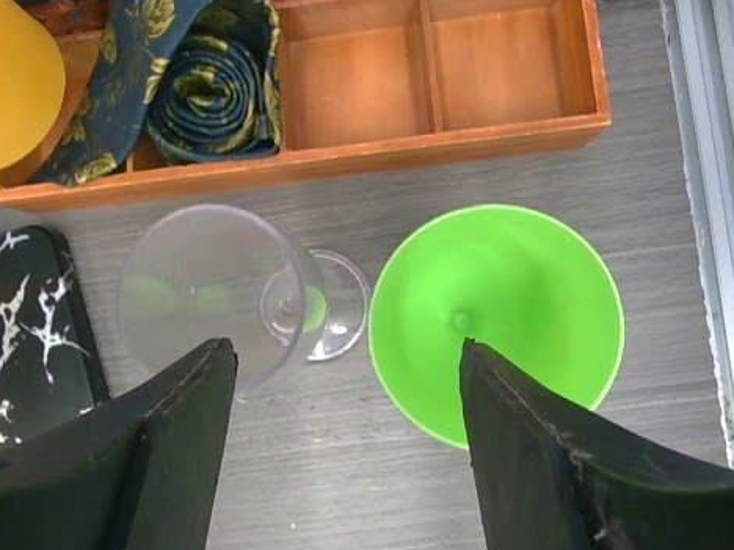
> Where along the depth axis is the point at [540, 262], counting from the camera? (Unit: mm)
That's 242 mm.
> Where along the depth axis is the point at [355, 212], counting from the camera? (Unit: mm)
That's 376 mm.
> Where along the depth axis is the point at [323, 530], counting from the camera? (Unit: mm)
That's 365 mm.
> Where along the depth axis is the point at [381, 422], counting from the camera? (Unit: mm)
That's 367 mm.
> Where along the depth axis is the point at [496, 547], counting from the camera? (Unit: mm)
That's 113 mm.
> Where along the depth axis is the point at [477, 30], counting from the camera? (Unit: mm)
That's 370 mm.
